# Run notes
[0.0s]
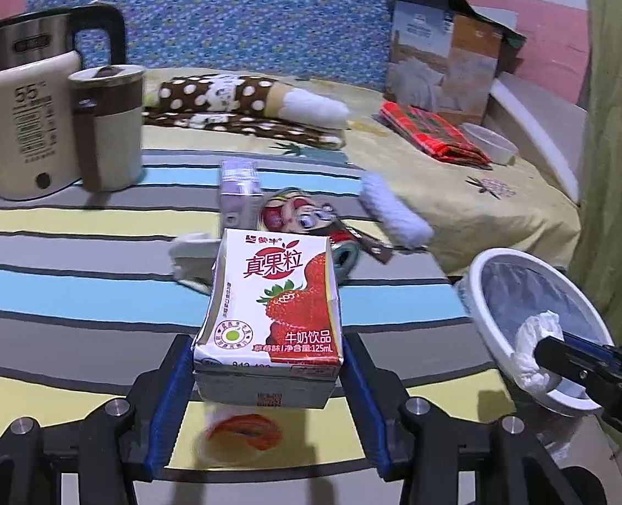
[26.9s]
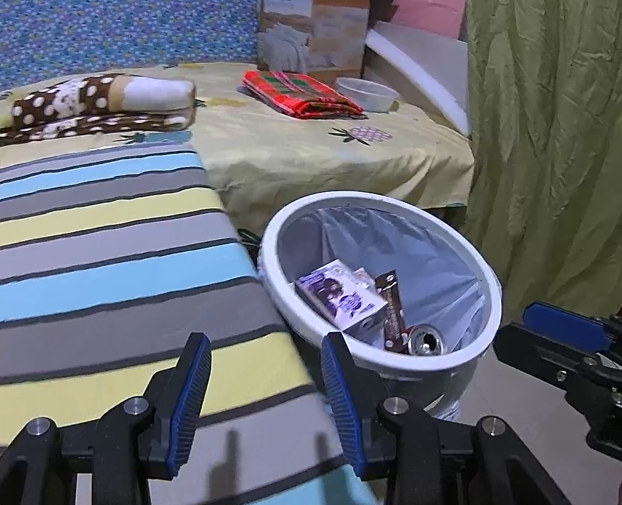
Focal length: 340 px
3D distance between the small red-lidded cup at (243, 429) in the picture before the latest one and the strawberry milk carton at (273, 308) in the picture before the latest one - 7.0 centimeters
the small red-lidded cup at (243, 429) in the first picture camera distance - 14.2 centimeters
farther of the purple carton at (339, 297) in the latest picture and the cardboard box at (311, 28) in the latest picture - The cardboard box
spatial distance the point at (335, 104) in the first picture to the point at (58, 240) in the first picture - 64.9 centimeters
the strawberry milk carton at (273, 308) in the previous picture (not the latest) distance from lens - 11.8 centimeters
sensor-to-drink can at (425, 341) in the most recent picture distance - 31.0 centimeters
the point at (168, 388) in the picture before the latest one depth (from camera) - 8.0 centimeters
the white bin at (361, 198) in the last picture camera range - 40.1 centimeters
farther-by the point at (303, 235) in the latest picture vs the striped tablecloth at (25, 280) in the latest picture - 17.2 centimeters
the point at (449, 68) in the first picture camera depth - 105.4 centimeters
